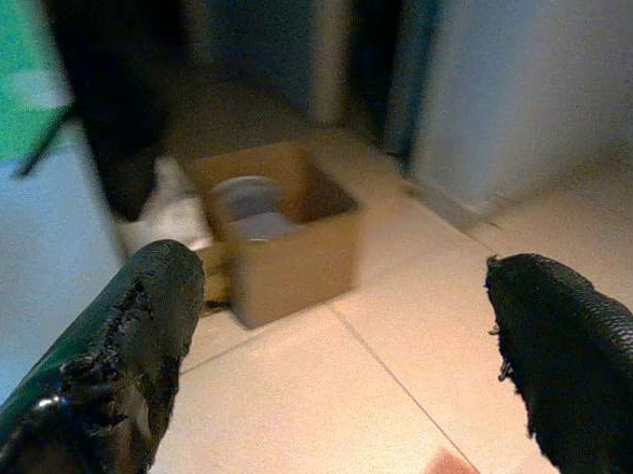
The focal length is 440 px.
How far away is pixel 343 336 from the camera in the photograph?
38.87 inches

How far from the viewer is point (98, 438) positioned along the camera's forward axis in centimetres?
6.3

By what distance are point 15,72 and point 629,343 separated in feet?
1.991

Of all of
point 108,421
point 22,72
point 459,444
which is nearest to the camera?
point 108,421

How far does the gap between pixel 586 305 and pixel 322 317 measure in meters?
0.967

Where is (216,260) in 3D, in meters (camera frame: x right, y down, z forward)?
(-0.215, 0.049, 0.939)

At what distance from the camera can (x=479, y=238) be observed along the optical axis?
1.220 meters

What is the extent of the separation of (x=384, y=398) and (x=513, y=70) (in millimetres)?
765

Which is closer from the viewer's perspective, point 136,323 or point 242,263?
point 136,323

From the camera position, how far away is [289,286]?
0.964 metres

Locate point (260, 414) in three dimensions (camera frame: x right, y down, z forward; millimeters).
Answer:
(-110, 347, 865)

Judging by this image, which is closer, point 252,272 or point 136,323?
point 136,323

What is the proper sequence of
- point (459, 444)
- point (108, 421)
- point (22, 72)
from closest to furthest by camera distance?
point (108, 421)
point (22, 72)
point (459, 444)

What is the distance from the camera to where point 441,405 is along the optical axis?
88.0 cm

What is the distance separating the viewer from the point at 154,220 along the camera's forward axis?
84.6 cm

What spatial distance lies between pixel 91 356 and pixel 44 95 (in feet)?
1.867

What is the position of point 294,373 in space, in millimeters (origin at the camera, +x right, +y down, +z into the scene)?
(-45, 286, 924)

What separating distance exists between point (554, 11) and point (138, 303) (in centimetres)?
112.0

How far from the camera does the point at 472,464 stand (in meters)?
0.803

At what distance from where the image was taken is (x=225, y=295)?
102.2 cm

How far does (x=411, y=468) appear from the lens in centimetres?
80.0

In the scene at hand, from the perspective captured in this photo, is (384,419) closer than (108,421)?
No

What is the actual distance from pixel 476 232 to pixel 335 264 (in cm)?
48.2
